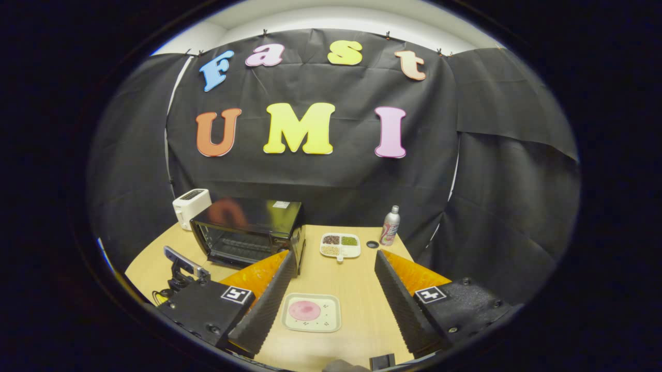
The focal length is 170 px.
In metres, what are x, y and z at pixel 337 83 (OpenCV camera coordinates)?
(0.028, -0.628, 0.689)

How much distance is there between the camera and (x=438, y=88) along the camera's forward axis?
659 millimetres

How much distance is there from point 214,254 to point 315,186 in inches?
23.09

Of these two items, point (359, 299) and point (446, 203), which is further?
point (446, 203)

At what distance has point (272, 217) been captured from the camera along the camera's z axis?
45.8cm

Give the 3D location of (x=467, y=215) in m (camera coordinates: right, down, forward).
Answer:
(0.744, 0.156, 0.673)

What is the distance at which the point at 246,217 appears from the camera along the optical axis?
1.439 ft

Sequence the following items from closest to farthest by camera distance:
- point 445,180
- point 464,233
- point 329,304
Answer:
1. point 329,304
2. point 464,233
3. point 445,180

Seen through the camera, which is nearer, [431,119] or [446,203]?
[431,119]

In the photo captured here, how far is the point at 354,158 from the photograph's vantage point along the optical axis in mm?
794

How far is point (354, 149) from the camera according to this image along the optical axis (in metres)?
0.782

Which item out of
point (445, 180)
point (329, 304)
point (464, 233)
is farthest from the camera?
point (445, 180)

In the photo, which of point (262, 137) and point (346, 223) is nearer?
point (262, 137)

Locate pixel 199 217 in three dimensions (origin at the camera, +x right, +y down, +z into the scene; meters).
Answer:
(-0.423, 0.098, 0.396)

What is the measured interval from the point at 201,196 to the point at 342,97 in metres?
0.898

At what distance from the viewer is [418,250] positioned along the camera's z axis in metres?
0.965

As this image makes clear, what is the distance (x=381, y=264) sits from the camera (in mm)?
122

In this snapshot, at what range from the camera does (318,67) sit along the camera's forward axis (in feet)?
2.156

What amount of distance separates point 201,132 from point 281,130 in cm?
54.1

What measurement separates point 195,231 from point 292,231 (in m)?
0.337

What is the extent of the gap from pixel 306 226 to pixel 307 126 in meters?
0.550

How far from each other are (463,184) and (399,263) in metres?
0.933

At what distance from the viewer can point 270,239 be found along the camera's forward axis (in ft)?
1.230
